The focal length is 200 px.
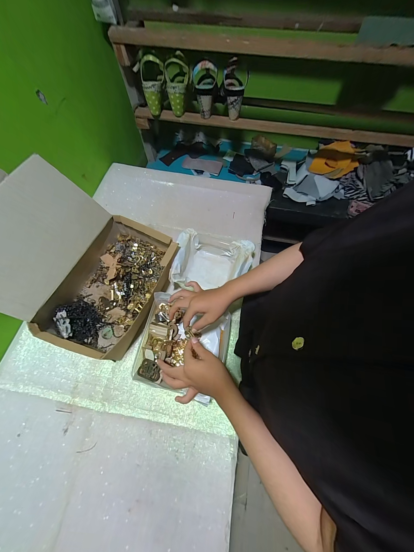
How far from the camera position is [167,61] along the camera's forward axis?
57.9 cm

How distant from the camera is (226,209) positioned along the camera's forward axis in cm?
69.0

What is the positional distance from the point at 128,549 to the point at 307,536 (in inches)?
14.10

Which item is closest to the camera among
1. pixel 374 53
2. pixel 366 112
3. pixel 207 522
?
pixel 207 522

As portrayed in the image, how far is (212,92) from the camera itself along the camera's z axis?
0.616 meters

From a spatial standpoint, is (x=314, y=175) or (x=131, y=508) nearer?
(x=131, y=508)

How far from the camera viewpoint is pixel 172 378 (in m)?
0.380

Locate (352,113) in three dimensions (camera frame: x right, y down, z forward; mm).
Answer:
(538, -601, 733)

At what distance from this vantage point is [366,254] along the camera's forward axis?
208 mm

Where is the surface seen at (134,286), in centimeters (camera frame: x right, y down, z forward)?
(-19.8, 2.8, 53.7)

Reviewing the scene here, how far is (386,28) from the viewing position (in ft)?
1.660

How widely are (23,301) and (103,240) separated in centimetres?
22.6

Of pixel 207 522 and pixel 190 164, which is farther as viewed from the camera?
pixel 190 164

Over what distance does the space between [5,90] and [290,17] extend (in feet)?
2.310

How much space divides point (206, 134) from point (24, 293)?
104.5 cm

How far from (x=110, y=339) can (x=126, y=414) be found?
0.571 feet

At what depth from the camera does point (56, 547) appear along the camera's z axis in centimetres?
36.4

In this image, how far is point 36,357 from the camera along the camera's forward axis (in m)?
0.491

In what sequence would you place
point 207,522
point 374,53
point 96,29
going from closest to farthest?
1. point 207,522
2. point 374,53
3. point 96,29

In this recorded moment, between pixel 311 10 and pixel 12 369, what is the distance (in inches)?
45.56

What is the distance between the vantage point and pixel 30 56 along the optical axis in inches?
16.39

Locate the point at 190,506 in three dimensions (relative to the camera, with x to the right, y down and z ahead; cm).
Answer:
(-3.3, 45.7, 39.2)

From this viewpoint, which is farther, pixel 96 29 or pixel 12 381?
pixel 96 29
